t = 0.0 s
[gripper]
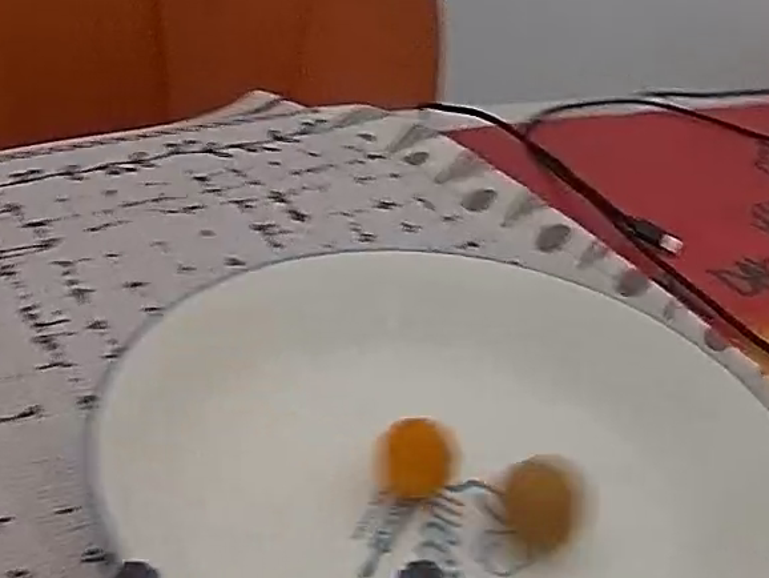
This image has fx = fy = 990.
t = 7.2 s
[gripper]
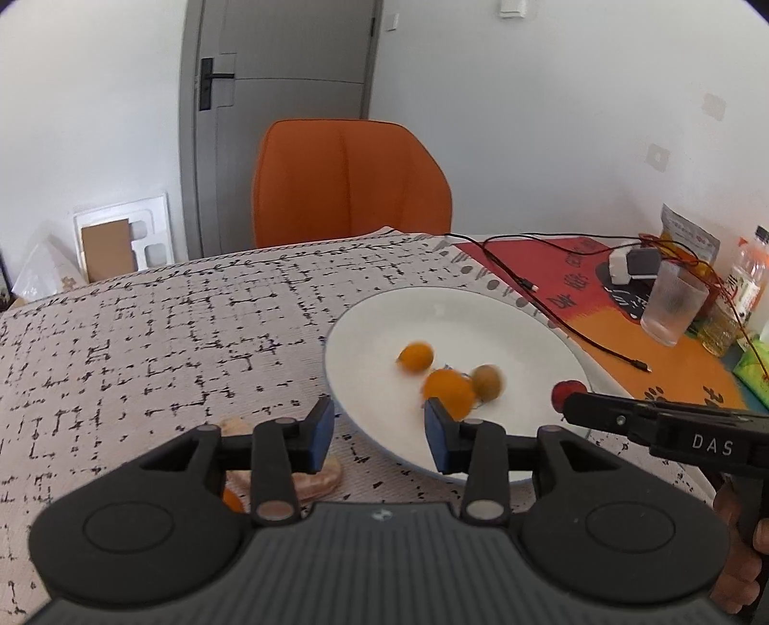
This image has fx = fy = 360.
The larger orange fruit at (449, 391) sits 22.8 cm from the camera.
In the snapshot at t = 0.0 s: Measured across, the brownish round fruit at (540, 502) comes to 2.6 cm.
